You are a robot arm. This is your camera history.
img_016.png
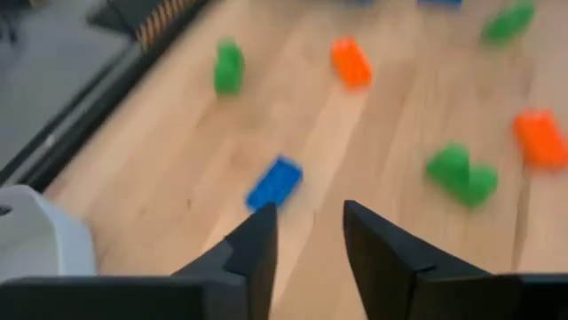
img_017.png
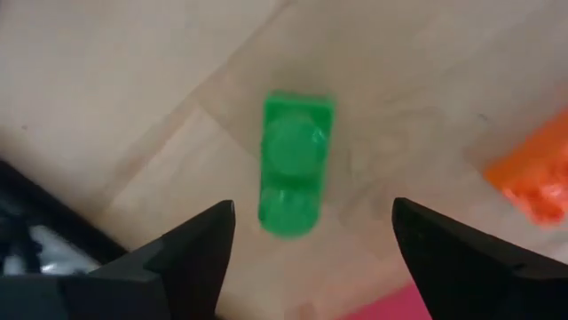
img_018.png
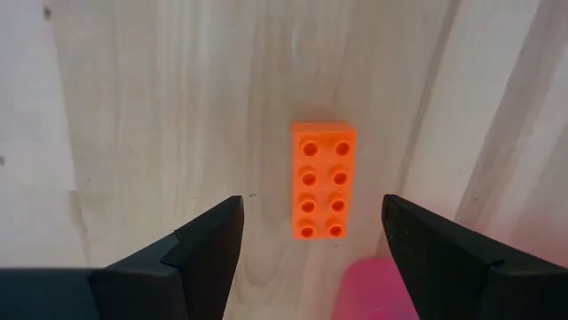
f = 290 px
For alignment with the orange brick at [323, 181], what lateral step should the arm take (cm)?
0.9 cm to the right.
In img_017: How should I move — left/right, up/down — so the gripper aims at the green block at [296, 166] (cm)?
0.6 cm to the left; 1.6 cm up.
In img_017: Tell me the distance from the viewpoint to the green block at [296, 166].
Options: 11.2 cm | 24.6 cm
11.2 cm
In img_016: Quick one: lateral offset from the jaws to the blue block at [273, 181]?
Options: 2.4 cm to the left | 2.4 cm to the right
2.4 cm to the left
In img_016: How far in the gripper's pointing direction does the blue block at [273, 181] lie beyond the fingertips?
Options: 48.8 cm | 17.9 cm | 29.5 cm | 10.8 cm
17.9 cm
